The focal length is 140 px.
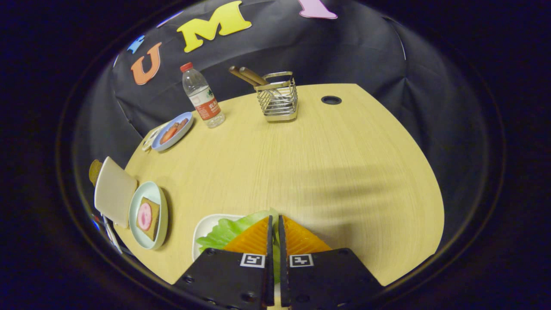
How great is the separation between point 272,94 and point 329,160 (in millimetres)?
187

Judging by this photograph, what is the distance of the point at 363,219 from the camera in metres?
0.130

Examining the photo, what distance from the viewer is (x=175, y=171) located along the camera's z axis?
0.274m

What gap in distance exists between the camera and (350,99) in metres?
0.327

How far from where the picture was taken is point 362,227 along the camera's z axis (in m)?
0.123

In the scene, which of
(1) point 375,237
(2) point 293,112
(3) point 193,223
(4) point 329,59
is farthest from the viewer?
(4) point 329,59

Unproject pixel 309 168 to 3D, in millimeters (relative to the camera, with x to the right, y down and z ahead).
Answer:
(44, 19, 203)

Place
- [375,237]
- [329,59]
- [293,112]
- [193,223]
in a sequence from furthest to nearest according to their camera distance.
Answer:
[329,59]
[293,112]
[193,223]
[375,237]

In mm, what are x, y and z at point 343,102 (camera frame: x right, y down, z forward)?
(176, -176, 322)

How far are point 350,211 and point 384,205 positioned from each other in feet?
0.170

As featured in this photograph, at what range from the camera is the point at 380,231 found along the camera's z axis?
0.110m

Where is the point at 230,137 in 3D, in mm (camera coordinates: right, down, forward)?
(-118, -57, 312)

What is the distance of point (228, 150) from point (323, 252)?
266 mm

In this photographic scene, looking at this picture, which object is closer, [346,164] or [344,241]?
[344,241]

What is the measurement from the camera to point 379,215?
0.125 meters

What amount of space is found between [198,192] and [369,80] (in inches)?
32.24

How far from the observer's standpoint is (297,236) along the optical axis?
3.86 inches

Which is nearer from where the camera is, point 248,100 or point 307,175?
point 307,175

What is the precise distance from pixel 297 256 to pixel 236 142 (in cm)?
27.2

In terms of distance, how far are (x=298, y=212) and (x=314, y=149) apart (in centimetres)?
12.2

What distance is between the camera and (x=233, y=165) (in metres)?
0.243

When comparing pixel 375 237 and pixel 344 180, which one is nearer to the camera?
pixel 375 237

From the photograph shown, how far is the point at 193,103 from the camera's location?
282mm
